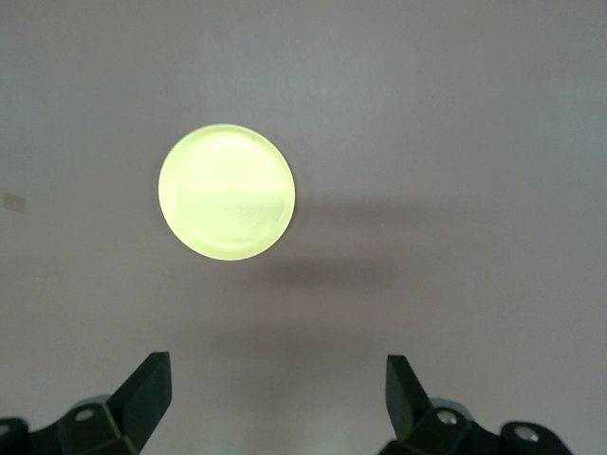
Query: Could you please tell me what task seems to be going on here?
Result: The gripper may be about to approach or pick up the round yellow-green object, though it isn't touching it yet.
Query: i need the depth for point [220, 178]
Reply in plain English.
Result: It's roughly 50.8cm from the lens.
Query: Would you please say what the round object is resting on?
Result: The round object is resting on a plain grey surface that looks like a tabletop.
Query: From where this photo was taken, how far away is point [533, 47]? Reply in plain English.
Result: About 47.3cm.
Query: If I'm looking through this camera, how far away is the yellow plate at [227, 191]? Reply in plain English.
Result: It's about 51.2cm away.
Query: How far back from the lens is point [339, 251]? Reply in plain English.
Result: Around 53.3cm.
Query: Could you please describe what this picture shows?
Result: A round, pale yellow-green plate-like disc lies on a plain grey surface, with two black gripper fingers visible at the bottom edge.
